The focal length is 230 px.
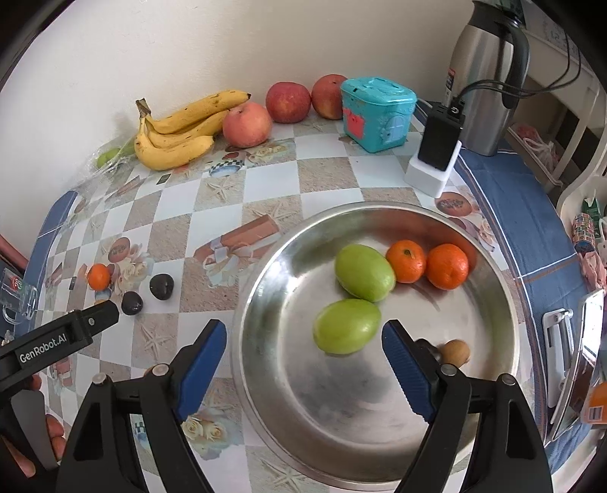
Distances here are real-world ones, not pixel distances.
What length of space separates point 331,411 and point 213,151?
370mm

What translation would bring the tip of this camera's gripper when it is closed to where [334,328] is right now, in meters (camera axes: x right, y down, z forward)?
(0.021, 0.010, 0.023)

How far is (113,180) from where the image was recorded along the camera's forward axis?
35.5 centimetres

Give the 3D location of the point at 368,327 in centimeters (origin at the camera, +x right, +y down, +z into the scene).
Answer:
(4.5, 4.6, 15.1)

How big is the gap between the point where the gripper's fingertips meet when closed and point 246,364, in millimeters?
59

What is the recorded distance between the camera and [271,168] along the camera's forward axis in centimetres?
27.6

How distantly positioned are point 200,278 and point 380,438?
0.220 metres

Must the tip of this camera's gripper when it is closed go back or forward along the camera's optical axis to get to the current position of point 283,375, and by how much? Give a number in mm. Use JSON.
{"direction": "forward", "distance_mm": 38}

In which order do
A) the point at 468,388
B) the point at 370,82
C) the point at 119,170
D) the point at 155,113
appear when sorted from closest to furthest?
the point at 468,388 → the point at 370,82 → the point at 155,113 → the point at 119,170

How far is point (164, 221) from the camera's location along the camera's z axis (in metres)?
0.260

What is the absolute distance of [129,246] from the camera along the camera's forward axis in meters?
0.253

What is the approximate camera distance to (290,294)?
0.194m

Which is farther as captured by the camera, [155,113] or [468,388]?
[155,113]

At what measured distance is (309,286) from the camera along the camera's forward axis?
19.9 centimetres

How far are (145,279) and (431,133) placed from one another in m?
0.349

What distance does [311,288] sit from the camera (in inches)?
7.80

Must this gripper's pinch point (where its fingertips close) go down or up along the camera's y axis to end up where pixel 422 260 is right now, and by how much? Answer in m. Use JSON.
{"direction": "up", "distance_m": 0.036}

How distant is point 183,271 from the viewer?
224 millimetres

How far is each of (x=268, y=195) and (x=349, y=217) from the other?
106 millimetres

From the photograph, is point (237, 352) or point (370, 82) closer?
point (237, 352)

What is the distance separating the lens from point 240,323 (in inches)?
6.34

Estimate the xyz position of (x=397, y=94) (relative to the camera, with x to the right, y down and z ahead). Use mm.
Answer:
(111, -193, 203)

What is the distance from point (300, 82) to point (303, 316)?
0.398 m

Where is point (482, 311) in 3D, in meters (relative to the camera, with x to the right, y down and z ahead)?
(0.162, 0.046, 0.159)

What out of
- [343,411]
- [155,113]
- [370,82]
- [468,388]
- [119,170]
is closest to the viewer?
[468,388]

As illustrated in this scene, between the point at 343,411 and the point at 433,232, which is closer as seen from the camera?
the point at 343,411

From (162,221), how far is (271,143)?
0.186m
